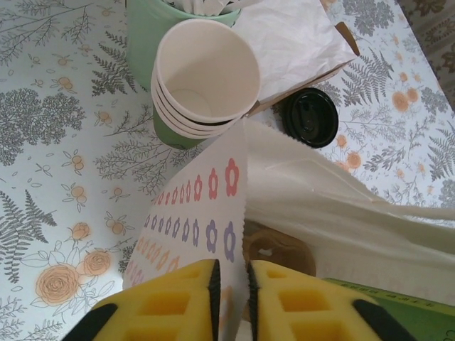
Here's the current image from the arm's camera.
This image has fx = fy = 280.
**Question:** Suppose I flip the picture like a mirror. Where does the green cup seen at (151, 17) land relative to the lid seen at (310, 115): right or left?
**Answer:** Right.

**Question:** To drop the green cup out of the shot soonest, which way should the camera pan, left or right?
**Answer:** Right.

**Question:** Would you disagree or agree that, from the camera's view, the lid is not on the gripper's left?
**Answer:** Agree.

**Question:** Would the lid have a smaller row number than the green cup in an image array where row 0 is the top?
**Answer:** No.

